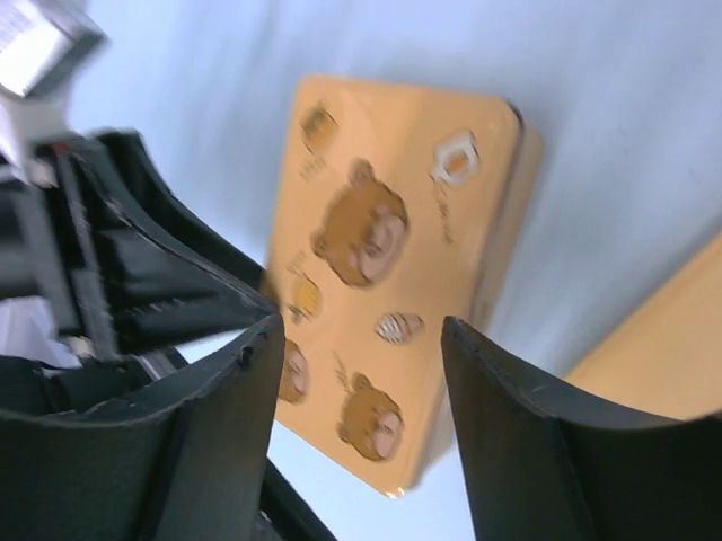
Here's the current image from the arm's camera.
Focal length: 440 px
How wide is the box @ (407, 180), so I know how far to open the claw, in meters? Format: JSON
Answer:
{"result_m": 0.121}
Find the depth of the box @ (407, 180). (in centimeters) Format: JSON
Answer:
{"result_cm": 19.4}
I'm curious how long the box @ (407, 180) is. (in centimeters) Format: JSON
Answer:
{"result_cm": 18.5}
